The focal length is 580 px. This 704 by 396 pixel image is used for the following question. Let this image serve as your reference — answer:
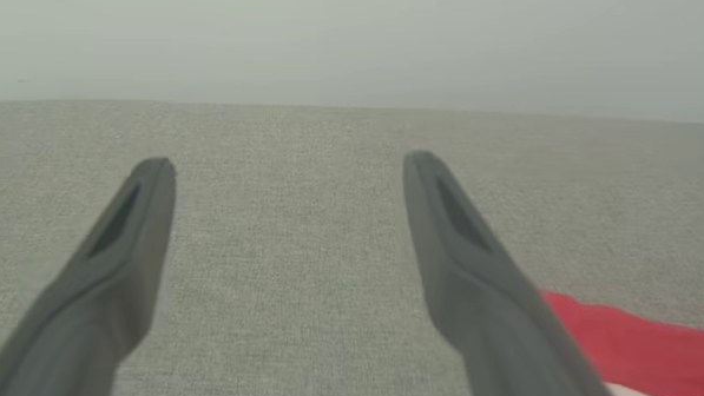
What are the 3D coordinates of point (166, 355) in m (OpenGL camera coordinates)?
(-0.086, -0.072, -0.272)

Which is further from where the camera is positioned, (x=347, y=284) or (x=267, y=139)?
(x=267, y=139)

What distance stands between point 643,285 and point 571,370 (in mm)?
292

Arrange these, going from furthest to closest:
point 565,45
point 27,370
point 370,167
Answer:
1. point 565,45
2. point 370,167
3. point 27,370

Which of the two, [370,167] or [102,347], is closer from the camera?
[102,347]

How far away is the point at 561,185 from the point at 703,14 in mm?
400

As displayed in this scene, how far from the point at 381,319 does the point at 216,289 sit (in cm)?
8.7

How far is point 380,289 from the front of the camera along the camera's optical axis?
0.315m

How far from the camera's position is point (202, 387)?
261 millimetres

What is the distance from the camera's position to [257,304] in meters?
0.300

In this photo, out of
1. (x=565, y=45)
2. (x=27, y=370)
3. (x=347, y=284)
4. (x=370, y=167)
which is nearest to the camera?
(x=27, y=370)

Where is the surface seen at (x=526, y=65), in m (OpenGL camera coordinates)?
(0.205, 0.158, -0.676)

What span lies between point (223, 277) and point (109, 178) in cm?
13.3

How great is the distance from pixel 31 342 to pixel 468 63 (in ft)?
2.144

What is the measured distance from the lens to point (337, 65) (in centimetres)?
66.9

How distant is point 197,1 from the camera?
2.030ft

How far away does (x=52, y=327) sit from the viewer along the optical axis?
69 millimetres

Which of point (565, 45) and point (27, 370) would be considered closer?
point (27, 370)

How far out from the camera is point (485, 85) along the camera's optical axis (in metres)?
0.689

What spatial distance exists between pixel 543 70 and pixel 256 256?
19.13 inches

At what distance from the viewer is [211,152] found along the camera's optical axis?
425mm

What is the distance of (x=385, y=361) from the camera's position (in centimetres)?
27.9

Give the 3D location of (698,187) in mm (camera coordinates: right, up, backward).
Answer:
(244, 8, -417)
